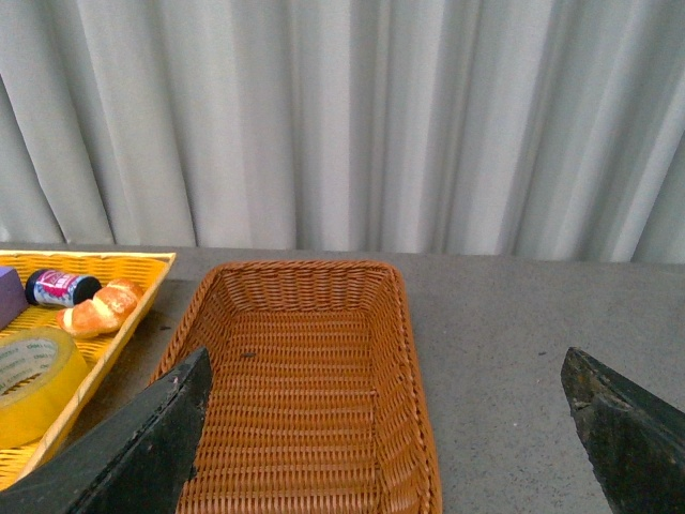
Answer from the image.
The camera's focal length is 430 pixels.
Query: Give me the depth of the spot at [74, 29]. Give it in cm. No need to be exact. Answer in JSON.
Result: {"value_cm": 57}
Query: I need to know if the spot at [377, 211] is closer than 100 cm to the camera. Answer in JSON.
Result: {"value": true}
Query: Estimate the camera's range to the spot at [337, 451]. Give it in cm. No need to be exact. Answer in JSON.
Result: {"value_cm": 38}
